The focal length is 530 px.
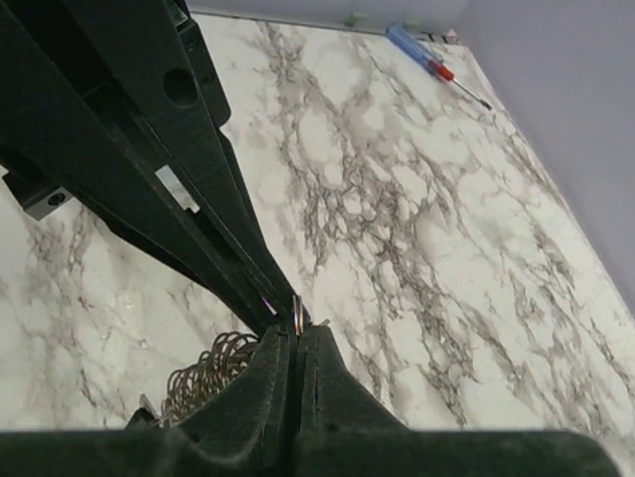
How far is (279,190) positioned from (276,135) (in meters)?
0.077

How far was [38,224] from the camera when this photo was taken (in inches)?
17.18

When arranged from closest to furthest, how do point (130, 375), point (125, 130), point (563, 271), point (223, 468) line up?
point (223, 468)
point (125, 130)
point (130, 375)
point (563, 271)

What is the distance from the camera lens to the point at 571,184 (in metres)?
0.741

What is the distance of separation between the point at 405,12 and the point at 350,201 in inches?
16.92

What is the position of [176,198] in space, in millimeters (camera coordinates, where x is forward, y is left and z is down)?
(143, 38, -10)

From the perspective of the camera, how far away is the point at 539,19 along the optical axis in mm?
766

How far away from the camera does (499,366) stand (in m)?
0.535

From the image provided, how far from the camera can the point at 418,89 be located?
0.750 metres

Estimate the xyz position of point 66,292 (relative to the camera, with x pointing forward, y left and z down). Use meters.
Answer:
(0.414, 0.198, 0.043)

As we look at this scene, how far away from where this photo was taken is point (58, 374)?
0.380 meters

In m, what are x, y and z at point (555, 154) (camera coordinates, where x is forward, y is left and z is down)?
(0.760, -0.345, -0.121)

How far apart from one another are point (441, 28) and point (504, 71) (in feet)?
0.486

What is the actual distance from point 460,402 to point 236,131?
36.2cm

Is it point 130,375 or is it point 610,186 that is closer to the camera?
point 130,375

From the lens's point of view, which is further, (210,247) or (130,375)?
(130,375)

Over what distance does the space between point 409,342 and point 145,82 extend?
1.403ft

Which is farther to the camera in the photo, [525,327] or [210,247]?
[525,327]

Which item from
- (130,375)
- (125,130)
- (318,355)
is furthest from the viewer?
(130,375)

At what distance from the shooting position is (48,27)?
117 mm

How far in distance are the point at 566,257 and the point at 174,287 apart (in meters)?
0.499

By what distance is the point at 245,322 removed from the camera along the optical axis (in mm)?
157

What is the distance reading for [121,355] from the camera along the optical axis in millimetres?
403
